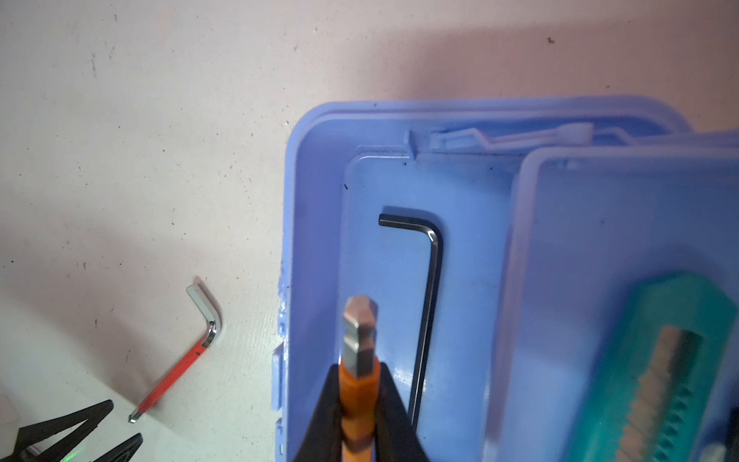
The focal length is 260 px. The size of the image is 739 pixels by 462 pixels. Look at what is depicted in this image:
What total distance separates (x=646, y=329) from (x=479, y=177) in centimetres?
10.3

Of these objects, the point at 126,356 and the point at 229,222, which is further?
the point at 126,356

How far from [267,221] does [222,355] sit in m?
0.134

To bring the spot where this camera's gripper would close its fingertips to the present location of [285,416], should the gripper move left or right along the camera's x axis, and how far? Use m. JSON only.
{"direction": "left", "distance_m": 0.037}

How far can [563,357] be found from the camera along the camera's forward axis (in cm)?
9.7

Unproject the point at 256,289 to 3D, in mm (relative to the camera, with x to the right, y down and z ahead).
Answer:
(-86, 49, 228)

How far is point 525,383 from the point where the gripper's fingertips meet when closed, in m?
0.070

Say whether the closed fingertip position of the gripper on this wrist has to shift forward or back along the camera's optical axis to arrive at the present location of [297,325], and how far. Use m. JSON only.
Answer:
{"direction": "forward", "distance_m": 0.051}

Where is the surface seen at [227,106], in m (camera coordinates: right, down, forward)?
(-0.106, -0.097, 0.216)

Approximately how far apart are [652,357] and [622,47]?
151mm

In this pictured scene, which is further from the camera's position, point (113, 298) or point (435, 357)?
point (113, 298)

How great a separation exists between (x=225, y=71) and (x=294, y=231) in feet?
0.546

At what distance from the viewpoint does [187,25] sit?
0.219m

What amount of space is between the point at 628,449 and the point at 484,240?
10.3 cm

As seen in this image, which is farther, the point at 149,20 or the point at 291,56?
the point at 149,20

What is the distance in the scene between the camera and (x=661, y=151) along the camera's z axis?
69mm

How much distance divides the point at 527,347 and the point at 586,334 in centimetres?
2.0

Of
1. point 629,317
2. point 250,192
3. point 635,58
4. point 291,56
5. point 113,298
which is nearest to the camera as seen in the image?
point 629,317

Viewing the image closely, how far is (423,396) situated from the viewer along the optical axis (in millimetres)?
193

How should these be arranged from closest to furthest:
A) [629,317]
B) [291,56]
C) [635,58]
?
[629,317], [635,58], [291,56]

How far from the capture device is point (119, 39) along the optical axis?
9.58 inches

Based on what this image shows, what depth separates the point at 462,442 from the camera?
188 mm

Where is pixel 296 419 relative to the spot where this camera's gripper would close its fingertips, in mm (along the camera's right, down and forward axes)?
(-34, 57, 62)

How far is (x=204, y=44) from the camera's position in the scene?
216mm

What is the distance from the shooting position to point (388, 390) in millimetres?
77

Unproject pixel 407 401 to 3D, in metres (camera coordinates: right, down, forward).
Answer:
(0.040, 0.122, 0.197)

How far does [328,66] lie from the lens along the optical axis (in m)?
0.188
